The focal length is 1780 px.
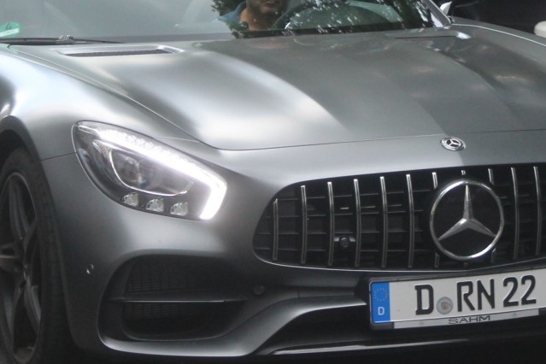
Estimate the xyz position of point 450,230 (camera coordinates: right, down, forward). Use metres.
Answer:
(0.48, 0.13, 4.79)

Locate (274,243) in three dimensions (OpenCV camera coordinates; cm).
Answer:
(0, 16, 474)

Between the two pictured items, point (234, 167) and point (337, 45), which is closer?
point (234, 167)

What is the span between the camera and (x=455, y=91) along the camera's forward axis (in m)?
5.20

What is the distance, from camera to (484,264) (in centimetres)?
484

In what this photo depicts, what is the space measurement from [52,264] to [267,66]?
96 cm

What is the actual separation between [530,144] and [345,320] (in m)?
0.71

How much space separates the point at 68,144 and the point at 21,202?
1.17 ft

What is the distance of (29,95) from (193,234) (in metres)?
0.87

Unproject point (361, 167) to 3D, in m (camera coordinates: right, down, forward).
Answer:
(0.24, -0.04, 4.76)

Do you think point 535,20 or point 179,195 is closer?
point 179,195

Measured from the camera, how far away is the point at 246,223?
471 cm

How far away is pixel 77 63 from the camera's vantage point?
18.0ft

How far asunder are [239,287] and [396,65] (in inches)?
41.5

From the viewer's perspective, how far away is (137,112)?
495cm

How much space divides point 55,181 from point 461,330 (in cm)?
119

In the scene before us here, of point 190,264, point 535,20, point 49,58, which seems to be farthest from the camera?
point 535,20

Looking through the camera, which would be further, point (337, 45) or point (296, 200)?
point (337, 45)

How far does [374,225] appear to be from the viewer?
476 cm

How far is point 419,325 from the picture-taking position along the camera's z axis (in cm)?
481

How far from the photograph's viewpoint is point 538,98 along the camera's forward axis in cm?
521

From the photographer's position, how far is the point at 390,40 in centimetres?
589

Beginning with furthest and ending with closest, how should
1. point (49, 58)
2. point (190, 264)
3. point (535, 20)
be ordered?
1. point (535, 20)
2. point (49, 58)
3. point (190, 264)
